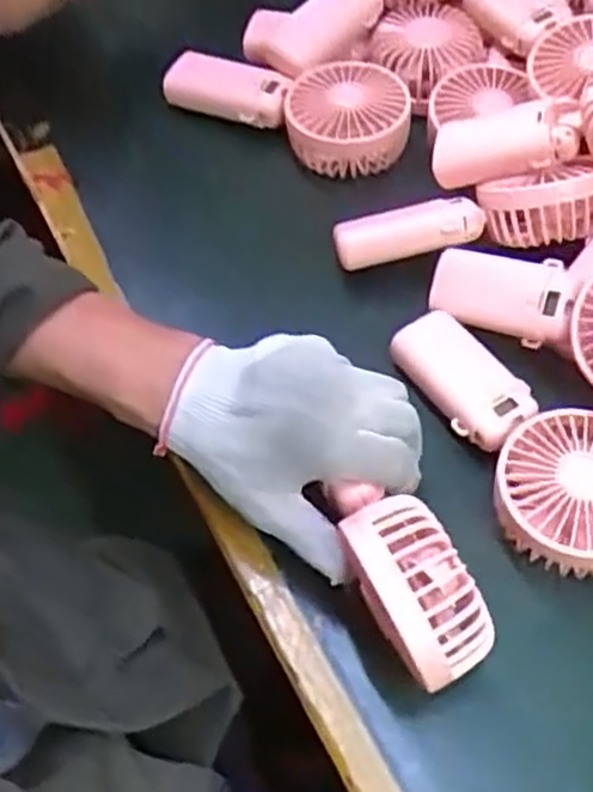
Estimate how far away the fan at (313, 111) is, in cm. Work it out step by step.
Opposite edges: (165, 100), (411, 116)
True size: about 18.1 cm
Apparent size = sqrt((411 - 165)^2 + (116 - 100)^2) = 247 px
Focal length: about 830 px
Depth = focal length * true size / apparent size = 830 * 18.1 / 247 = 60.8 cm
